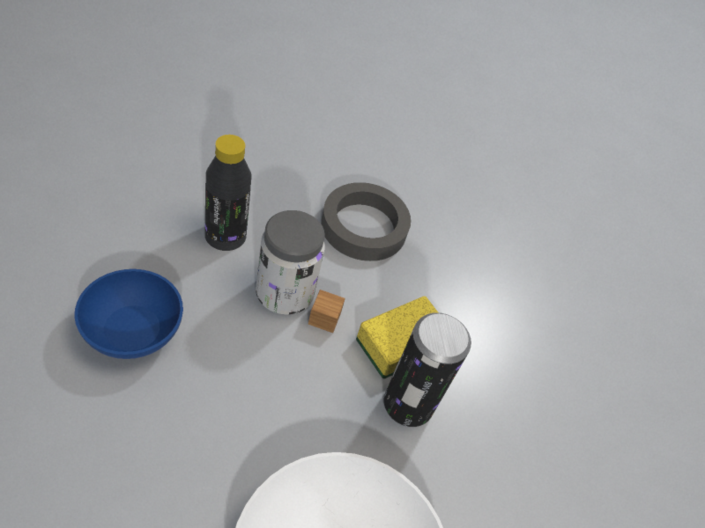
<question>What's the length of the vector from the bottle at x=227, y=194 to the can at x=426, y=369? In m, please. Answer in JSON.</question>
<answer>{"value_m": 0.282}</answer>
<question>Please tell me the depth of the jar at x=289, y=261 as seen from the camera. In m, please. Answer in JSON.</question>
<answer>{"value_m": 0.687}</answer>
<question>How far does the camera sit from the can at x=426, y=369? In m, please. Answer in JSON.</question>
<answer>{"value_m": 0.614}</answer>
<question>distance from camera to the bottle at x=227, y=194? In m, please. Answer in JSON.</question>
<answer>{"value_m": 0.730}</answer>
